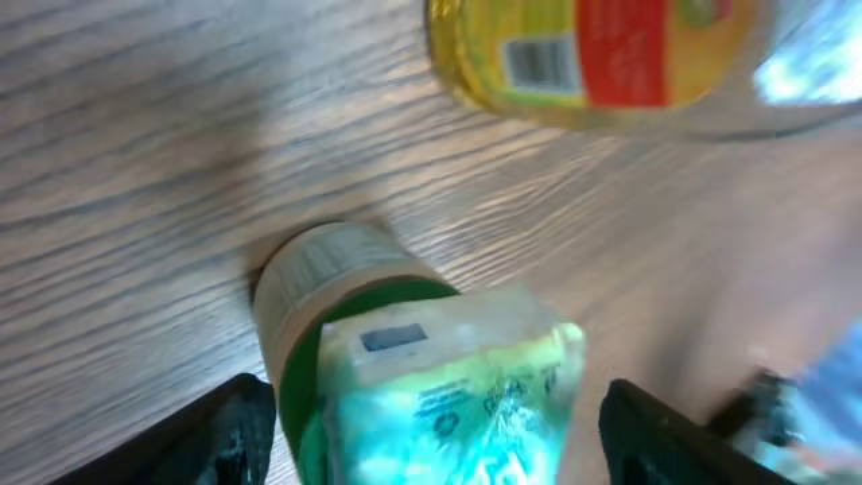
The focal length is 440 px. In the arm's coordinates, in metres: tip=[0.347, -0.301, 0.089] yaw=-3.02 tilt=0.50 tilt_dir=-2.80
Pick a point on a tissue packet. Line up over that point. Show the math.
Tissue packet: pixel (451, 391)
Where the gripper would land: (428, 398)
Gap right in the image ≈ -0.003 m
Gap up in the image ≈ 0.015 m
Image right, in the arm's axes = (cos(yaw), sin(yaw)) = (cos(-3.02), sin(-3.02)) = (-0.993, -0.121)
Image up, in the arm's axes = (-sin(yaw), cos(yaw)) = (0.121, -0.993)
Move = gap right * image right + gap up * image up = -0.003 * (-0.993, -0.121) + 0.015 * (0.121, -0.993) = (0.005, -0.015) m
New position = tip + move = (0.347, -0.301) + (0.005, -0.015) = (0.352, -0.316) m
Distance to move = sqrt(0.005^2 + (-0.015)^2) = 0.016 m
Lined up to begin with (within 0.02 m)? 0.016 < 0.02, so yes
